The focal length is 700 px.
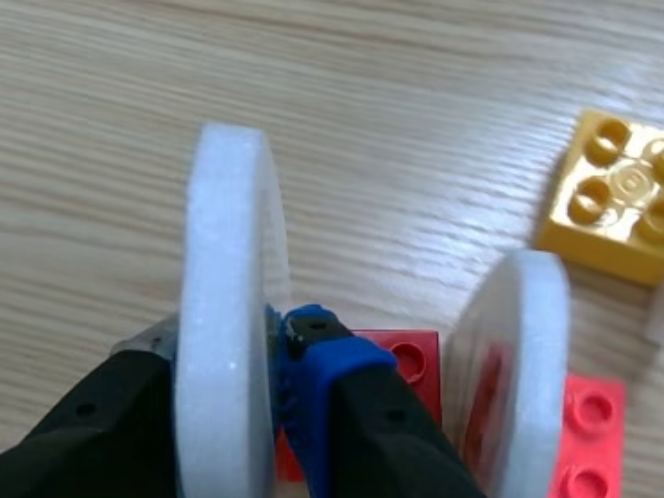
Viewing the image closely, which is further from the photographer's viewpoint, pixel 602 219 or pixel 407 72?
pixel 407 72

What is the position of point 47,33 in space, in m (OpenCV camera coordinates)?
(-0.086, -0.065, 0.215)

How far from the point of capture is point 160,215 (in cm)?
19.5

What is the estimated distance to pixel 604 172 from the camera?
17.1 centimetres

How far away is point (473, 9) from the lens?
0.21 m

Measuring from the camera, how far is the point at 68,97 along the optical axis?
208 millimetres

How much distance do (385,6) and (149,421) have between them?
156 mm

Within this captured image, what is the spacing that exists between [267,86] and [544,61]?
7.9 centimetres

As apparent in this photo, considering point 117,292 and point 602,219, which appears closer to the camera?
point 602,219

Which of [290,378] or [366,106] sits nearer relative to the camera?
[290,378]

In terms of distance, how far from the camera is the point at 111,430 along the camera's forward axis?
0.09m

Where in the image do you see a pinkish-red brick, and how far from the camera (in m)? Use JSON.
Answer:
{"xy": [586, 454], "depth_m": 0.152}

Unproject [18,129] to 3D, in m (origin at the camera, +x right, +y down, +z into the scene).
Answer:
(-0.091, -0.034, 0.205)

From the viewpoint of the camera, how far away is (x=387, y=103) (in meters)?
0.20

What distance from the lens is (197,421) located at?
0.08 meters

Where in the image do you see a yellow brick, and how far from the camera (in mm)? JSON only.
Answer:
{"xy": [648, 194], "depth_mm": 168}

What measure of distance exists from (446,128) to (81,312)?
112mm

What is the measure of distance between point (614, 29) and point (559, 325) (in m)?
0.13

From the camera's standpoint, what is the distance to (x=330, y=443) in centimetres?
10.4

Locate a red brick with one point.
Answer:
(410, 359)
